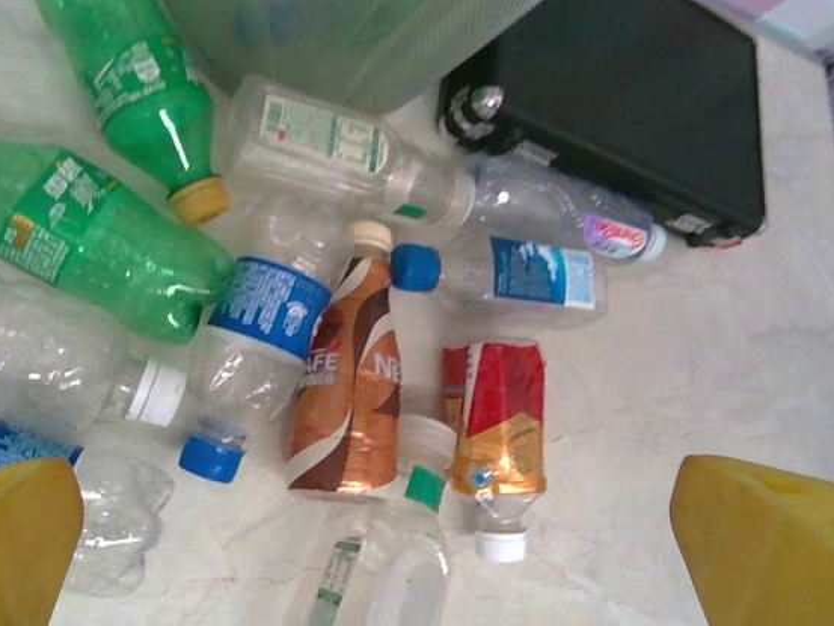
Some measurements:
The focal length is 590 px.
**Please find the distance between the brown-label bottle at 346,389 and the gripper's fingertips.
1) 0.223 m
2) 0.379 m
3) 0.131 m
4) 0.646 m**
1) 0.223 m

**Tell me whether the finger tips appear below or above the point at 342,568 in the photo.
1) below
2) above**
2) above

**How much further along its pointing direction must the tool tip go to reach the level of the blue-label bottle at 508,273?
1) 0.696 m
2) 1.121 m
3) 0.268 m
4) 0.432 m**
3) 0.268 m

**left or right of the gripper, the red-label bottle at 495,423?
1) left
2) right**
2) right

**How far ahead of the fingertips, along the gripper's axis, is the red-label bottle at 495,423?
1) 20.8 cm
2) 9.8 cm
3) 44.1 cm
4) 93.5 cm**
1) 20.8 cm

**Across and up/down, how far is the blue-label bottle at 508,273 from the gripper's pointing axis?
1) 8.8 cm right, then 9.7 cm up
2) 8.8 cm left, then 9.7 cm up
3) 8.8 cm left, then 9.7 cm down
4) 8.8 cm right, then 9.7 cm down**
4) 8.8 cm right, then 9.7 cm down

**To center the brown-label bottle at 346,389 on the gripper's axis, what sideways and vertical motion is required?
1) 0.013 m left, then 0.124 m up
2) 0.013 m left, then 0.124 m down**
2) 0.013 m left, then 0.124 m down

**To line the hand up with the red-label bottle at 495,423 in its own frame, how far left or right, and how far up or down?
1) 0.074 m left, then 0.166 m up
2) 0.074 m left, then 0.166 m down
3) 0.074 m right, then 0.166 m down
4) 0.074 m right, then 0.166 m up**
3) 0.074 m right, then 0.166 m down

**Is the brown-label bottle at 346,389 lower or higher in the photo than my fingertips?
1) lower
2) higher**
2) higher

